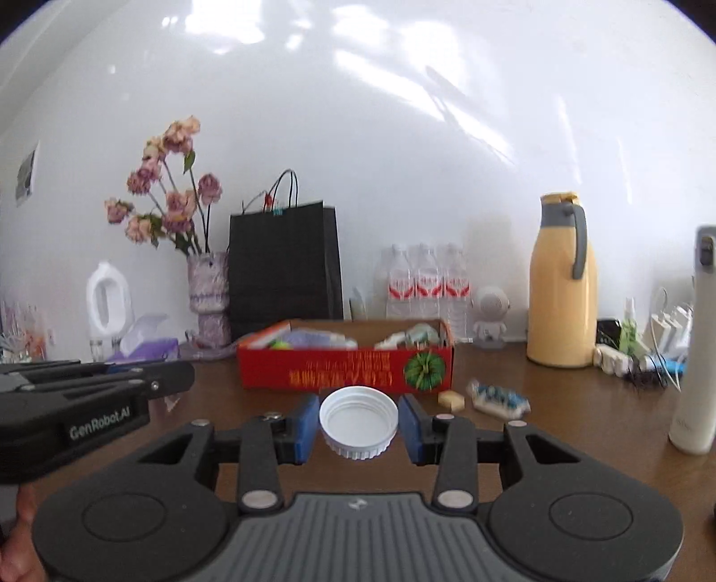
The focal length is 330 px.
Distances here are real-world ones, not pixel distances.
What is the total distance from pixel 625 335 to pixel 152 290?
1252 millimetres

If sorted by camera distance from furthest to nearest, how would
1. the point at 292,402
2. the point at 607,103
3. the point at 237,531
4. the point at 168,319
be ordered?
the point at 168,319 > the point at 607,103 > the point at 292,402 > the point at 237,531

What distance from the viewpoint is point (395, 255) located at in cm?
73.2

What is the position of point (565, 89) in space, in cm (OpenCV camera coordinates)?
(53.4, -60.5, 58.1)

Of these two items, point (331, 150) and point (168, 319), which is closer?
point (331, 150)

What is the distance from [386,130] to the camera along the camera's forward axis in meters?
0.710

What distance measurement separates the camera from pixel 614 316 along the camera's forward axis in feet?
2.189

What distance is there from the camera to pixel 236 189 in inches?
31.94

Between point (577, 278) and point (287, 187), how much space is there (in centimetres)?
67.2

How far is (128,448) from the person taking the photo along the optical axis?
0.302 metres

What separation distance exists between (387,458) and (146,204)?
99.8cm

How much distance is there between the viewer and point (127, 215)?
2.307ft

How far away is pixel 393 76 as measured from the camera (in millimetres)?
676

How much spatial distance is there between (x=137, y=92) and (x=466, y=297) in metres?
1.364

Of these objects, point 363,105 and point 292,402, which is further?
point 363,105

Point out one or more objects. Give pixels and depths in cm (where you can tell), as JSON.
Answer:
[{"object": "white flask", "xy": [696, 340]}, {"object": "blue-white wrapper", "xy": [497, 397], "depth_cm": 38.6}, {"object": "small yellow block", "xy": [451, 400], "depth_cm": 40.6}, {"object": "white bottle cap", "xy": [359, 422], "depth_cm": 13.6}, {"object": "red cardboard box", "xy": [345, 370], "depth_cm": 46.6}]

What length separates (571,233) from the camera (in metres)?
0.481

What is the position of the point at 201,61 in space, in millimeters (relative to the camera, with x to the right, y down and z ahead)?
(-530, -870, 759)
